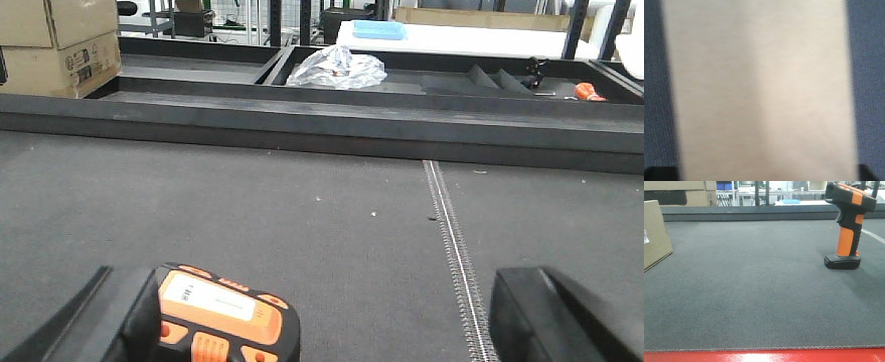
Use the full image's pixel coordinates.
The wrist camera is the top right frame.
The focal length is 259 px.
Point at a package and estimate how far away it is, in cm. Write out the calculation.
Position in the image: (760, 125)
Edge pixels: (677, 126), (853, 113)
Size in pixels = √((853 - 677)² + (126 - 113)²) = 176 px
Actual size ≈ 5.2 cm
Depth = focal length · actual size / size in pixels = 259 · 5.2 / 176 = 7.7 cm
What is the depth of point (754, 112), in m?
0.076
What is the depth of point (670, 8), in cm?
7.4
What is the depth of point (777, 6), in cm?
7.5
